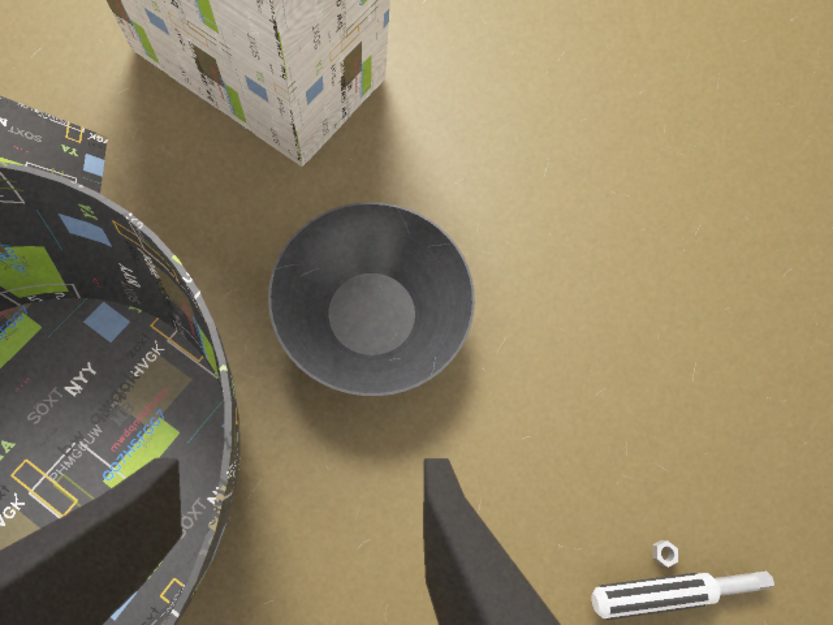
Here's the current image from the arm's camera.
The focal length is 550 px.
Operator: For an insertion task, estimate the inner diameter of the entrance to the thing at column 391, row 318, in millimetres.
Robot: approximately 120 mm
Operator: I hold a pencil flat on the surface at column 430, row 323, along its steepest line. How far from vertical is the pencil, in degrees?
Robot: approximately 44 degrees
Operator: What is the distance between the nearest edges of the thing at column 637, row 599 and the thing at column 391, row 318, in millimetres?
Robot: approximately 156 mm
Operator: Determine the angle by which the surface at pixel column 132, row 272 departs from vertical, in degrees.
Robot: approximately 11 degrees
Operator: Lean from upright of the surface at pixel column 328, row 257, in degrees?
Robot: approximately 42 degrees
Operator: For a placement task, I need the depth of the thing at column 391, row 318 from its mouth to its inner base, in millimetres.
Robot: approximately 38 mm
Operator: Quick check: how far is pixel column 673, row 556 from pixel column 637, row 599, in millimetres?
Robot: approximately 39 mm
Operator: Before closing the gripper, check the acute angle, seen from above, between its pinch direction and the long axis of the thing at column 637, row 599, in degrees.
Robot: approximately 6 degrees
